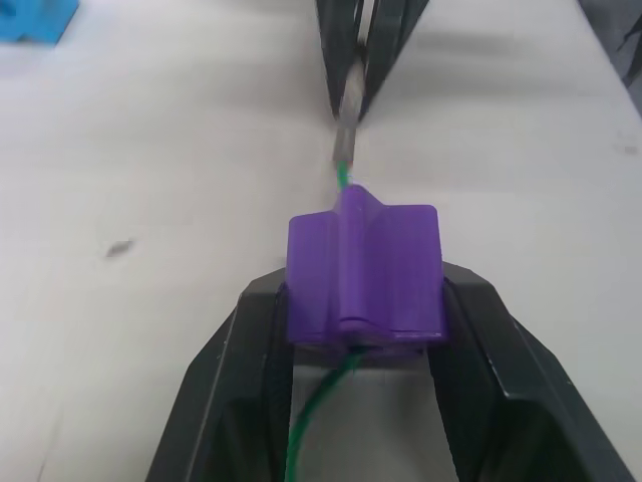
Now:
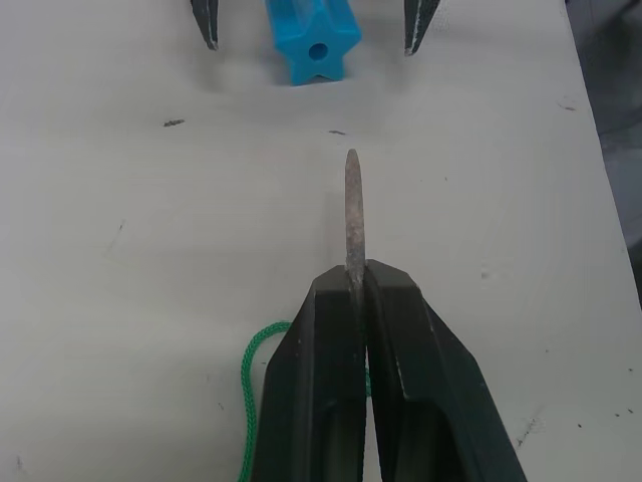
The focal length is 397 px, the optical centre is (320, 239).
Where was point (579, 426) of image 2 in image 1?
out of view
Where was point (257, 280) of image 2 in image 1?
hidden
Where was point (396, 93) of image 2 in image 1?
[405, 149]
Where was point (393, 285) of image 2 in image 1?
on the gripper
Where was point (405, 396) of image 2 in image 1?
on the gripper
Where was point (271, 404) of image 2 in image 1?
on the gripper
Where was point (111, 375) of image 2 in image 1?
out of view
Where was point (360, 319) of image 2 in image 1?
on the gripper
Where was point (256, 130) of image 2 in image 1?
[238, 223]
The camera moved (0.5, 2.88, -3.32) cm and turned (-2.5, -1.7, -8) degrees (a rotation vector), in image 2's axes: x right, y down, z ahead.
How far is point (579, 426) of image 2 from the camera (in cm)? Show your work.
Match in image 1: out of view, so can't triangulate
Depth ~ 10.6 cm
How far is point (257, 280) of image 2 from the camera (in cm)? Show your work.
Match in image 1: hidden, so can't triangulate
Depth ~ 12.2 cm
